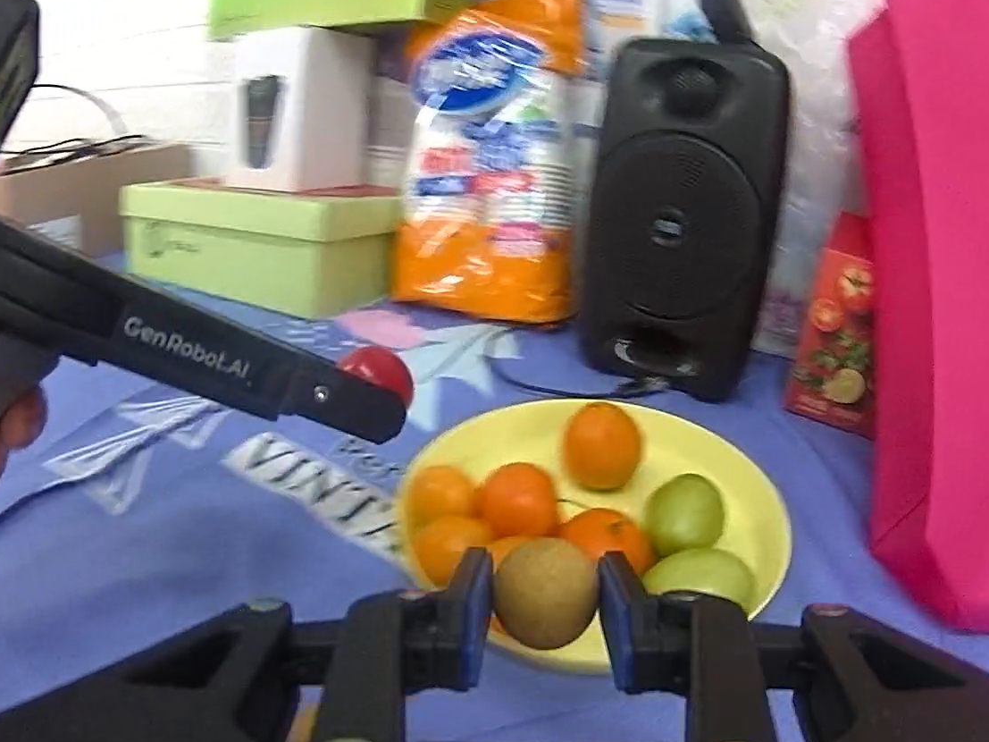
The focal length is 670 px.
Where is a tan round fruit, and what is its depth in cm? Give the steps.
Position in the image: (546, 582)
Opposite edges: (545, 538), (545, 649)
Size in pixels = 649 - 538 = 111 px
True size ≈ 2.2 cm
Depth = focal length · true size / size in pixels = 670 · 2.2 / 111 = 13.3 cm
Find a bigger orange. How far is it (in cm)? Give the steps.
Position in the image: (601, 437)
Opposite edges: (602, 402), (602, 491)
Size in pixels = 491 - 402 = 89 px
True size ≈ 4.3 cm
Depth = focal length · true size / size in pixels = 670 · 4.3 / 89 = 32.4 cm
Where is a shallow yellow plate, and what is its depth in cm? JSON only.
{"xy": [532, 429], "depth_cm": 36.5}
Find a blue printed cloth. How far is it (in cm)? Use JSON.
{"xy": [155, 510], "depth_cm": 28.2}
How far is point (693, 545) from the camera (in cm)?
26.7
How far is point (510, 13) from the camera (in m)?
0.477
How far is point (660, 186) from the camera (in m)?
0.389
